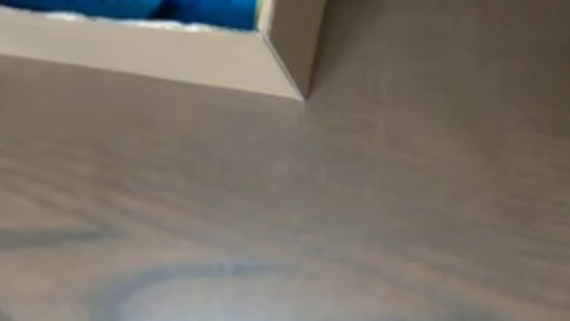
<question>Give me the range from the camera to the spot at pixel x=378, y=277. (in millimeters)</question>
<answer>It's roughly 321 millimeters from the lens.</answer>
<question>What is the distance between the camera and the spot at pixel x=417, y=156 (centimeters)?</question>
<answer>It's roughly 32.7 centimeters from the lens.</answer>
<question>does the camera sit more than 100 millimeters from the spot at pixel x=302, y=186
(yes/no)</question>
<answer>Yes</answer>
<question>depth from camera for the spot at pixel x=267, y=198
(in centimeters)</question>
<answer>33.7 centimeters, roughly.</answer>
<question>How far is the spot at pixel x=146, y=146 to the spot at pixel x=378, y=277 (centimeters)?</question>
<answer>Approximately 14.1 centimeters.</answer>
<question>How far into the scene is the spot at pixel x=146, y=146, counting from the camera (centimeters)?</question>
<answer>It's roughly 35.2 centimeters from the lens.</answer>
